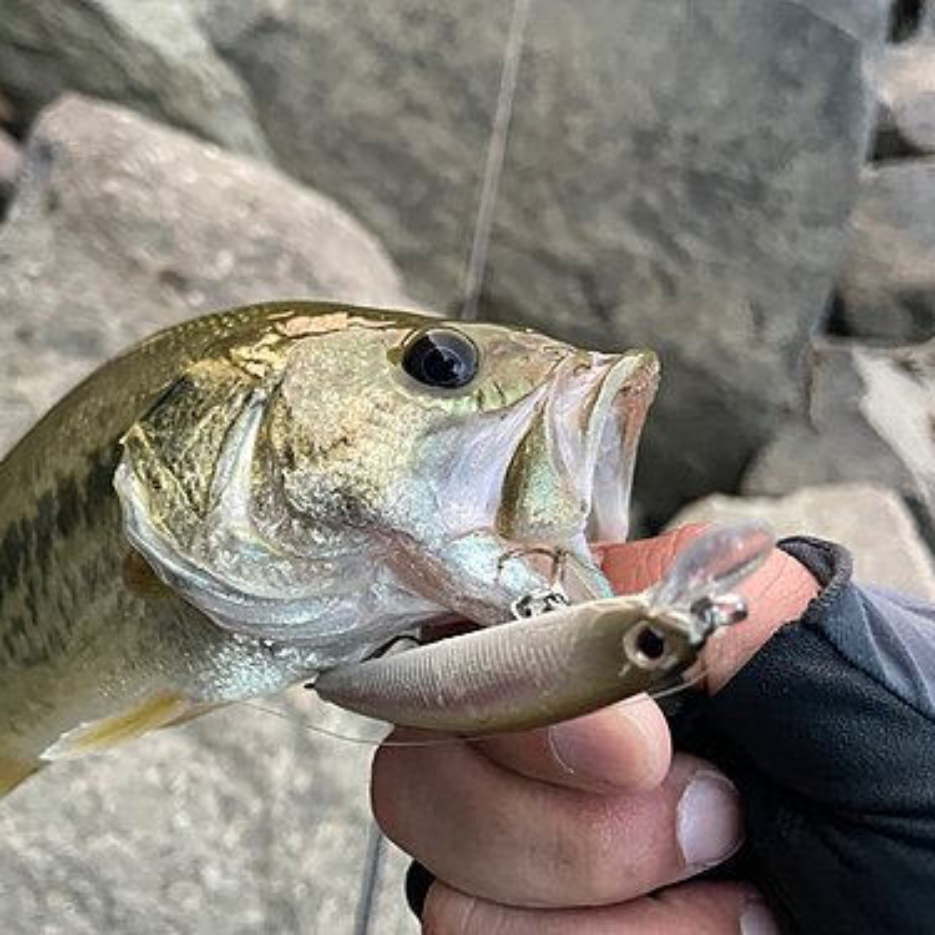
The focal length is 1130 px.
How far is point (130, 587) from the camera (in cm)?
26.1
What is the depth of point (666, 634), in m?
0.164
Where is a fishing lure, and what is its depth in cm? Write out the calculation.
Location: (559, 647)
Opposite edges: (345, 706), (769, 552)
Span in pixels = √((769 − 345)² + (706 − 552)²) = 451 px
True span ≈ 7.0 cm
Depth = focal length × true span / span in pixels = 1130 × 7.0 / 451 = 17.5 cm
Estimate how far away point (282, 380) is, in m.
0.236
